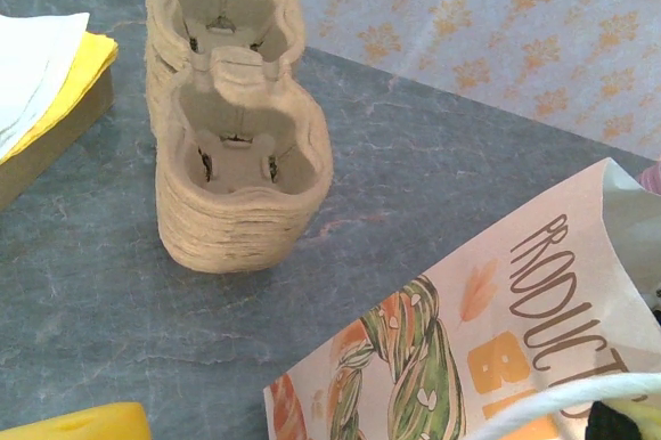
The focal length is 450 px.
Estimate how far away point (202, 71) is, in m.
0.290
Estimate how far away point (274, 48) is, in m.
0.339
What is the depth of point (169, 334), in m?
0.346
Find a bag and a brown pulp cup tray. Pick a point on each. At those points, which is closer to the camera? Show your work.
Bag: pixel (536, 307), depth ~ 15.4 cm
Brown pulp cup tray: pixel (244, 148), depth ~ 32.2 cm
Depths: 15.4 < 32.2
Closer to the camera: bag
